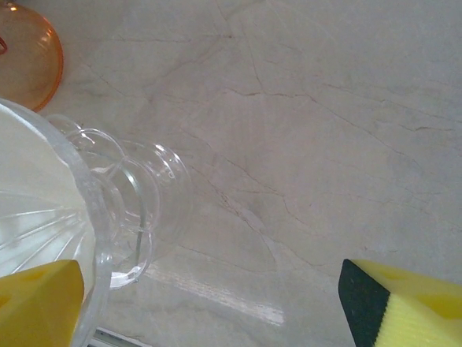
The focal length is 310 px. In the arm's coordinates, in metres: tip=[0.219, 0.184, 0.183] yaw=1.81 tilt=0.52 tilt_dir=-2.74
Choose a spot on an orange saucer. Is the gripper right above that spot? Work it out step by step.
Orange saucer: pixel (29, 47)
Where the gripper would land: (229, 211)
Gap right in the picture ≈ -0.185 m
Gap up in the picture ≈ 0.152 m
Picture right, in the arm's axes = (cos(yaw), sin(yaw)) = (cos(1.81), sin(1.81)) = (-0.237, 0.972)
Picture up, in the arm's axes = (-sin(yaw), cos(yaw)) = (-0.972, -0.237)
Move = gap right · picture right + gap up · picture up = -0.185 · (-0.237, 0.972) + 0.152 · (-0.972, -0.237) = (-0.104, -0.216) m
Goal = tip + move = (0.219, 0.184) + (-0.104, -0.216) = (0.115, -0.032) m
Distance to move = √((-0.104)² + (-0.216)²) = 0.240 m
Lined up (within 0.02 m)? 0.240 ≥ 0.02, so no
